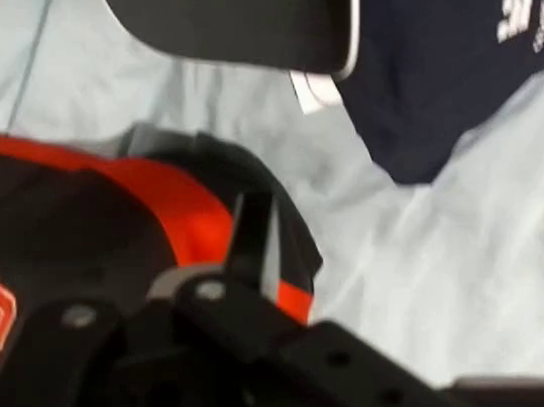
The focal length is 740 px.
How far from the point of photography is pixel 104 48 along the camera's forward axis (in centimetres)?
39.6

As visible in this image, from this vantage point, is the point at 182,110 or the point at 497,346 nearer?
the point at 182,110

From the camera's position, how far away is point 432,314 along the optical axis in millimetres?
543

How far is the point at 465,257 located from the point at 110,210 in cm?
25.7

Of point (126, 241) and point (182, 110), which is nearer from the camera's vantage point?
point (126, 241)

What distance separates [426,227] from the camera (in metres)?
0.50

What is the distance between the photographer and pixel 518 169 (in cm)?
47.4

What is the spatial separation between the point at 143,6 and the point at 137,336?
287mm

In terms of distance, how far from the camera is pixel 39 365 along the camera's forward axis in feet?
0.33

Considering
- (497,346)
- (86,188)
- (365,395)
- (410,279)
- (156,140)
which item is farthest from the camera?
(497,346)

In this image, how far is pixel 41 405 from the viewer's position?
94 millimetres

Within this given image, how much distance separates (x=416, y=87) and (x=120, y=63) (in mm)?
158

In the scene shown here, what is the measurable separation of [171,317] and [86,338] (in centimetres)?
1.5

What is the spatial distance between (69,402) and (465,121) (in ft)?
1.12

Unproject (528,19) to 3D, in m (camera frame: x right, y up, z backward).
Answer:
(0.132, 0.095, -0.366)

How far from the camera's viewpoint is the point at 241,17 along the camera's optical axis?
369 mm

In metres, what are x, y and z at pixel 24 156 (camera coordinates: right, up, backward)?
(-0.134, 0.027, -0.420)

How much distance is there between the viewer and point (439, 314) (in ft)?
1.78

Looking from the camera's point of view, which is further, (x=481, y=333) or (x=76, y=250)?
(x=481, y=333)

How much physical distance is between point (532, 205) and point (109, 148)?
0.910ft

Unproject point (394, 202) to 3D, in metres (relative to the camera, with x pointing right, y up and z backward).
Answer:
(0.080, 0.000, -0.479)

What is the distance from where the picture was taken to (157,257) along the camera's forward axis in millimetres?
362

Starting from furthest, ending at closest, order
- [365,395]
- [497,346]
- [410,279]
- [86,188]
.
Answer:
[497,346] → [410,279] → [86,188] → [365,395]
